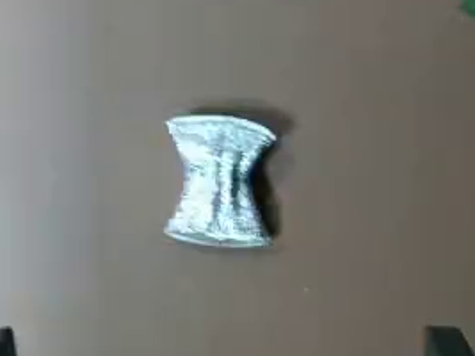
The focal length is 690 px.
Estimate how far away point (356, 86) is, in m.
0.62
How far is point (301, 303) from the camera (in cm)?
63.3
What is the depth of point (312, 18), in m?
0.61
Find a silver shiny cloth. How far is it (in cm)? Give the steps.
Location: (219, 145)
Endpoints: (216, 244), (223, 116)
Size in the image = sqrt((223 - 216)^2 + (244 - 116)^2) = 128 px
Physical size: about 11.4 cm
Distance from the camera = focal length * physical size / size in the image = 690 * 11.4 / 128 = 61.5 cm
